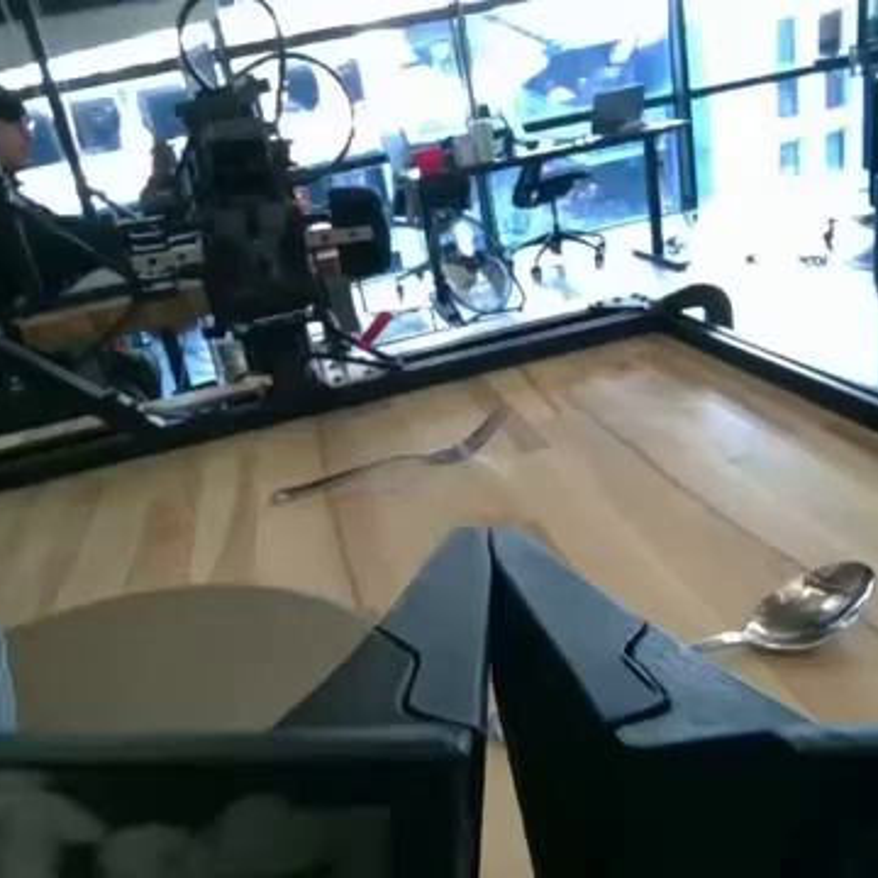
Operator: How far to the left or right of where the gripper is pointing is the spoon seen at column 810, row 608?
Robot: Measured sideways from the fingers, the position of the spoon seen at column 810, row 608 is 15 cm to the right.
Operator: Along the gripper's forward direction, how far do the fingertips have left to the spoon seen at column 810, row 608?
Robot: Looking down the gripper's axis, the fingertips are behind the spoon seen at column 810, row 608 by 20 cm.
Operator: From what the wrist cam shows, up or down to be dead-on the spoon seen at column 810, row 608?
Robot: To line up on the spoon seen at column 810, row 608, the camera view shows the gripper should go down.
